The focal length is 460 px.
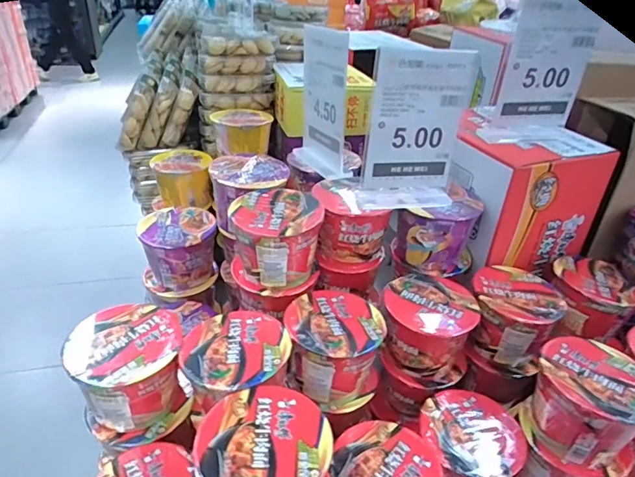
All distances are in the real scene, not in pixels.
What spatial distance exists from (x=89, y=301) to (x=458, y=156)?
2163 millimetres

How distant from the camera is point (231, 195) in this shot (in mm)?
732

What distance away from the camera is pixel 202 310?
29.81 inches

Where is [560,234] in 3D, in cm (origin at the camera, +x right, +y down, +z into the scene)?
(40.8, -0.7, 77.2)

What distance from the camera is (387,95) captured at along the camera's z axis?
621 mm

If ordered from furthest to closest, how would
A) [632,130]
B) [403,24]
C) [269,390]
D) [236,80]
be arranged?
[403,24]
[236,80]
[632,130]
[269,390]

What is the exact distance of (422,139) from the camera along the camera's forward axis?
0.673m

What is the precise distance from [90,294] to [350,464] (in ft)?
7.217

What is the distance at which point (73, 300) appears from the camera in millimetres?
2343

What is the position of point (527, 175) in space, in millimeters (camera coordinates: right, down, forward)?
(313, -94, 683)

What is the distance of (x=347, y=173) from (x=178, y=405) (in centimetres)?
44.0

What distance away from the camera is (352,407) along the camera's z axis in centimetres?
61.6

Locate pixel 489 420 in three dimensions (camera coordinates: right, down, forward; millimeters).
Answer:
(227, 239, 604)

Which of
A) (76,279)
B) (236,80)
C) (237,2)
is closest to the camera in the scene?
(236,80)

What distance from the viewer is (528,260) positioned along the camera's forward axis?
0.773 metres

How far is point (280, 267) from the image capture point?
63.5 cm

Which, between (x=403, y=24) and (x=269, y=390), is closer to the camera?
(x=269, y=390)

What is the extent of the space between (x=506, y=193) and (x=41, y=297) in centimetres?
236.8

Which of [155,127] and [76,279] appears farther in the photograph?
[76,279]

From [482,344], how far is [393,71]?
417 mm

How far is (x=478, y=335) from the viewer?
69.4 cm

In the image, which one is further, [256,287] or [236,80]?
[236,80]

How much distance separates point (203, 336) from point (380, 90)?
40.1cm
